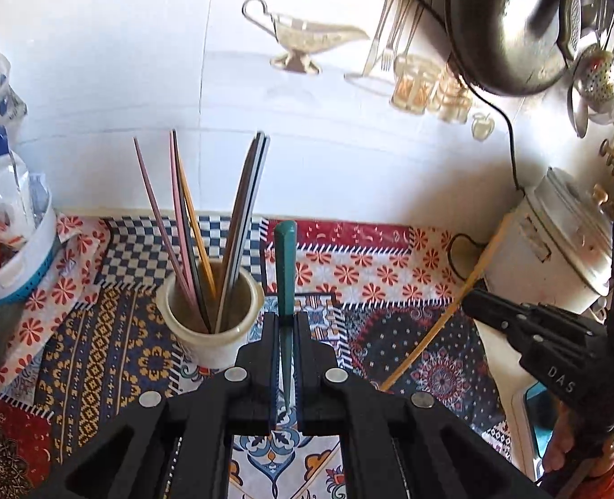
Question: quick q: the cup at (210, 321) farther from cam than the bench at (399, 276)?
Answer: Nope

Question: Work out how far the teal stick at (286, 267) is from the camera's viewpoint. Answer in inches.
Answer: 4.5

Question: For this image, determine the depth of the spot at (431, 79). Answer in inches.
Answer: 10.7

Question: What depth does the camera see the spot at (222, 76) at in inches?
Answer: 9.6

